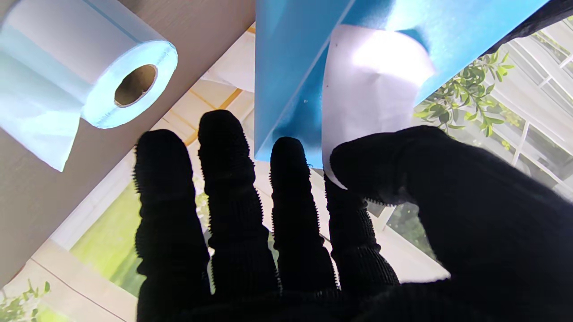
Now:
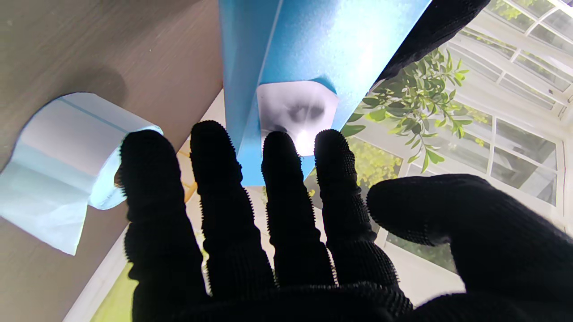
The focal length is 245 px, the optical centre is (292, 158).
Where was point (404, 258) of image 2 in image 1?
[400, 245]
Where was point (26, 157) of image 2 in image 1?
[13, 44]
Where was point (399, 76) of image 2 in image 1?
hidden
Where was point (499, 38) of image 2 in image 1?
[554, 38]
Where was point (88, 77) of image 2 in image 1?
out of view
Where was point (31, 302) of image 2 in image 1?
[16, 214]
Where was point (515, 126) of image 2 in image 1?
[546, 136]
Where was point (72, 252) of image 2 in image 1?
[60, 168]
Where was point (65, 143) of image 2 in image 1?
[61, 37]
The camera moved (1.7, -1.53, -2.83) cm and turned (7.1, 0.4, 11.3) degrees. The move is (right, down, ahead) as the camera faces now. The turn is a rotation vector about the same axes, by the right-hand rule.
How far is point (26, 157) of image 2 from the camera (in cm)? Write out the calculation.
Same point in image 1: (13, 44)
Lens distortion: too large to triangulate
Estimated depth ≈ 18.0 cm
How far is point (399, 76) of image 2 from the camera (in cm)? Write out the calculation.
Same point in image 1: hidden, so can't triangulate
Estimated depth ≈ 59.0 cm
